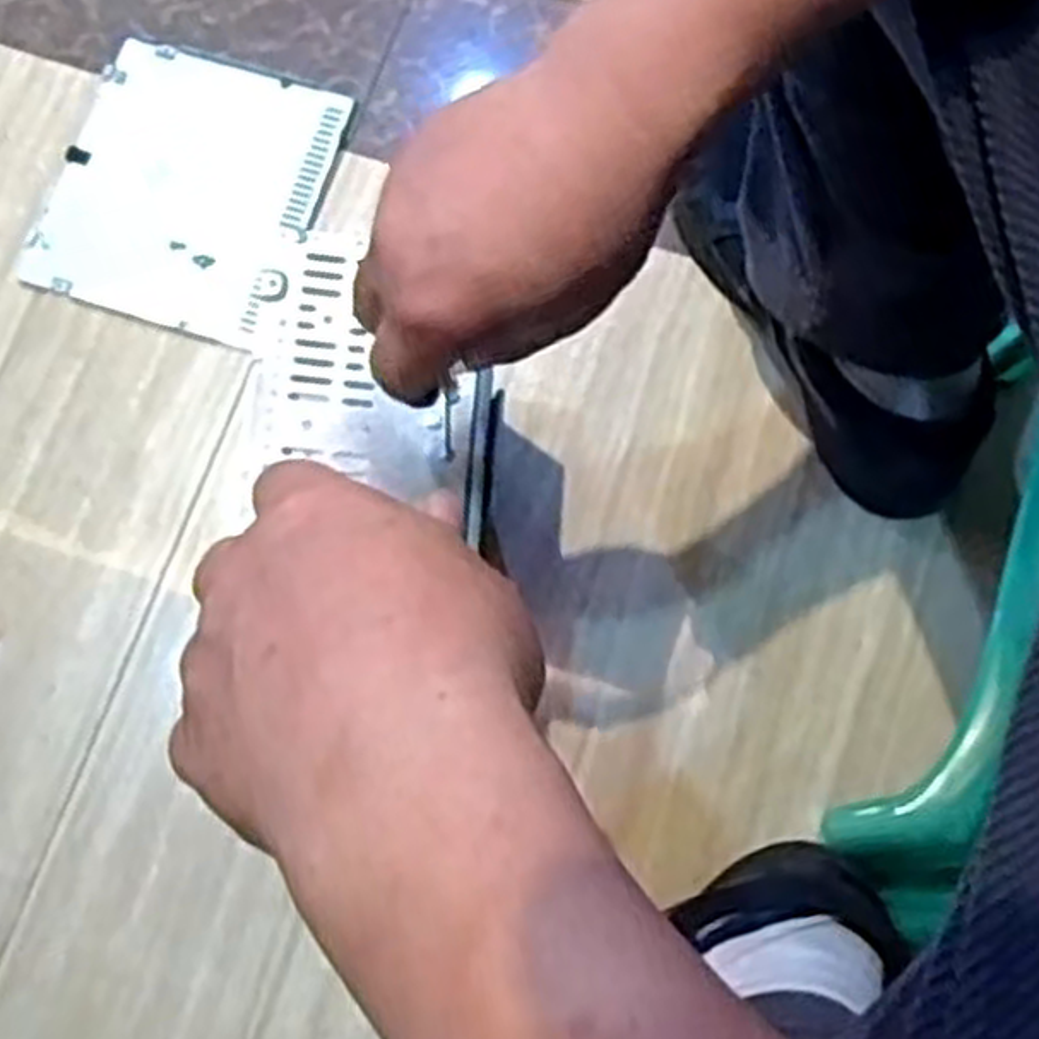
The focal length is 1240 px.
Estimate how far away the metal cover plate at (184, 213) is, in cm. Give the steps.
Endpoints: (224, 62), (141, 321)
Real size ≈ 16.6 cm
Apparent size = sqrt((224 - 141)^2 + (321 - 62)^2) = 272 px
Depth = focal length * real size / apparent size = 1240 * 16.6 / 272 = 75.7 cm
